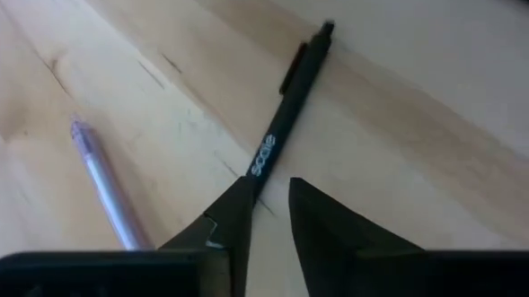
### If a tape measure were stretched from the black pen at (288, 109) to the pale purple pen at (102, 185), which way would it unroll in the image, left or right? Return JSON.
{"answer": "left"}

### If we keep only the pixel columns to the left of the pale purple pen at (102, 185)'s center, is the black pen at (288, 109)'s center kept? Return JSON.
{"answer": "no"}

